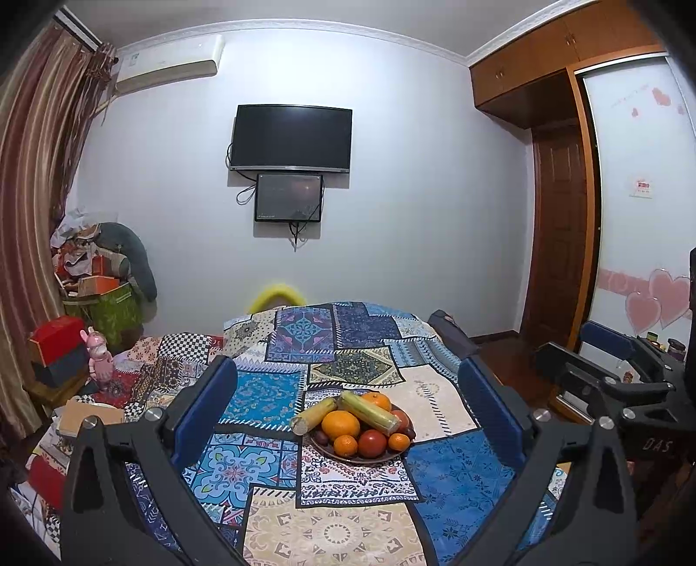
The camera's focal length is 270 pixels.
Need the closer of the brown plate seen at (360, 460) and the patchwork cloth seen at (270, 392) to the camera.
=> the brown plate
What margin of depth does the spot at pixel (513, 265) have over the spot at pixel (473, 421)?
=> 1.63 meters
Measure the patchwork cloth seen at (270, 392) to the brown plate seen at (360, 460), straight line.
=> 0.28 meters
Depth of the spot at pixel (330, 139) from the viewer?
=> 1.46 meters
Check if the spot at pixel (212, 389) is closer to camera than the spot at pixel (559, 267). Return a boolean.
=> true
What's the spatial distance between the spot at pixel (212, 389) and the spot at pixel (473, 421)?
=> 0.52 meters
